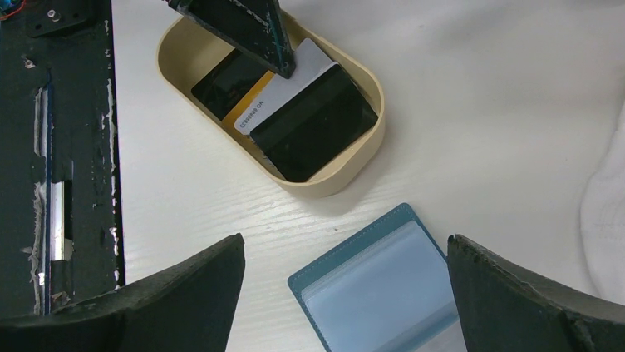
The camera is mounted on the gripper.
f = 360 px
Suppose the image is cut down the middle and the two halves trade places. Would the part of the tan tray at (192,50) then sit in the left-hand half? No
With the least rotation, the arm should get the tan tray at (192,50) off the edge of the image. Should the camera yaw left or right? Right
